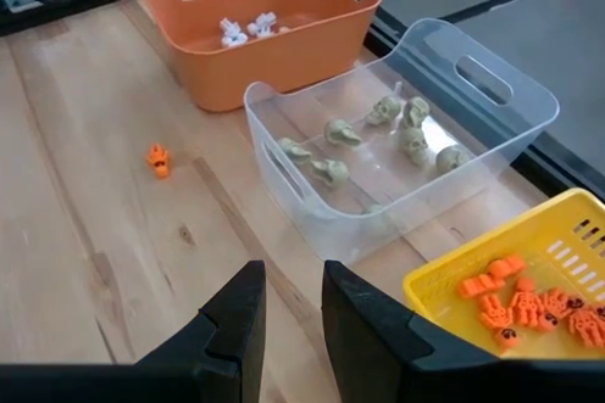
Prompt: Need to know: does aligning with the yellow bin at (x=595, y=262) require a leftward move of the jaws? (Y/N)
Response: N

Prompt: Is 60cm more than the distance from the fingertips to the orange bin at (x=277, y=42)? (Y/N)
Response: Y

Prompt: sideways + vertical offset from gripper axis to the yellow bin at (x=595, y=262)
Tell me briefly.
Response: Go 21.5cm to the right and 6.6cm down.

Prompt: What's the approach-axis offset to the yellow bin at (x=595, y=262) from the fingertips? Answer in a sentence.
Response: The approach depth from the fingertips to the yellow bin at (x=595, y=262) is about 14.4cm.

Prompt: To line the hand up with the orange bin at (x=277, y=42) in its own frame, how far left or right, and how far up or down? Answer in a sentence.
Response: It's 0.1cm to the right and 7.7cm up in the gripper's frame.

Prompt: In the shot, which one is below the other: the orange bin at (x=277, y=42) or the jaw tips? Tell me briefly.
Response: The jaw tips appear below the orange bin at (x=277, y=42) in the shot.

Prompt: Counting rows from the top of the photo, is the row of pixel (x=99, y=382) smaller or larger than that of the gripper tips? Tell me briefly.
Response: The row number is larger for pixel (x=99, y=382).

